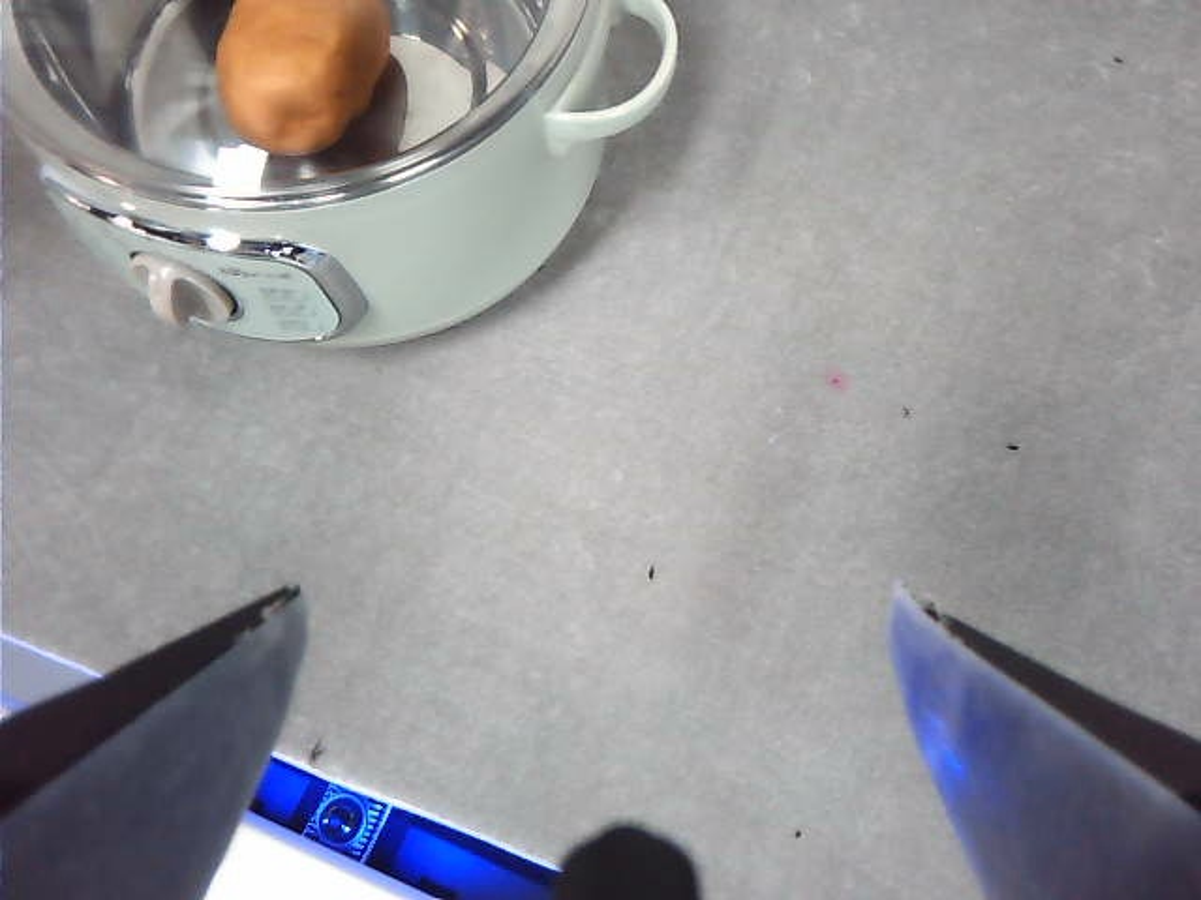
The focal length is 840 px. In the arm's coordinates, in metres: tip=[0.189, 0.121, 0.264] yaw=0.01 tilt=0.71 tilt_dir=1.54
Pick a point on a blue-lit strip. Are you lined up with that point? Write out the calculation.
Blue-lit strip: at (355, 825)
Where the gripper would land if it went straight down: (588, 698)
Gap right in the image ≈ -0.019 m
Gap up in the image ≈ -0.025 m
Image right, in the arm's axes = (cos(yaw), sin(yaw)) = (cos(0.01), sin(0.01)) = (1.000, 0.010)
Image up, in the arm's axes = (-sin(yaw), cos(yaw)) = (-0.010, 1.000)
Move = gap right × image right + gap up × image up = -0.019 × (1.000, 0.010) + (-0.025) × (-0.010, 1.000) = (-0.019, -0.025) m
Target = tip + move = (0.189, 0.121) + (-0.019, -0.025) = (0.170, 0.096) m
Distance to move = √((-0.019)² + (-0.025)²) = 0.031 m
Lined up (within 0.02 m)? 0.031 ≥ 0.02, so no
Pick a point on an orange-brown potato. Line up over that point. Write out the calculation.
Orange-brown potato: at (301, 70)
Where the gripper would land if it went straight down: (588, 698)
Gap right in the image ≈ -0.123 m
Gap up in the image ≈ 0.236 m
Image right, in the arm's axes = (cos(yaw), sin(yaw)) = (cos(0.01), sin(0.01)) = (1.000, 0.010)
Image up, in the arm's axes = (-sin(yaw), cos(yaw)) = (-0.010, 1.000)
Move = gap right × image right + gap up × image up = -0.123 × (1.000, 0.010) + 0.236 × (-0.010, 1.000) = (-0.125, 0.235) m
Target = tip + move = (0.189, 0.121) + (-0.125, 0.235) = (0.064, 0.356) m
Distance to move = √((-0.125)² + 0.235²) = 0.266 m
Already lined up (within 0.02 m)? 0.266 ≥ 0.02, so no
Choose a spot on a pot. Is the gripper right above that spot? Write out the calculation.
Pot: at (432, 225)
Where the gripper would land if it went straight down: (588, 698)
Gap right in the image ≈ -0.064 m
Gap up in the image ≈ 0.164 m
Image right, in the arm's axes = (cos(yaw), sin(yaw)) = (cos(0.01), sin(0.01)) = (1.000, 0.010)
Image up, in the arm's axes = (-sin(yaw), cos(yaw)) = (-0.010, 1.000)
Move = gap right × image right + gap up × image up = -0.064 × (1.000, 0.010) + 0.164 × (-0.010, 1.000) = (-0.066, 0.163) m
Target = tip + move = (0.189, 0.121) + (-0.066, 0.163) = (0.123, 0.284) m
Distance to move = √((-0.066)² + 0.163²) = 0.176 m
Lined up (within 0.02 m)? 0.176 ≥ 0.02, so no
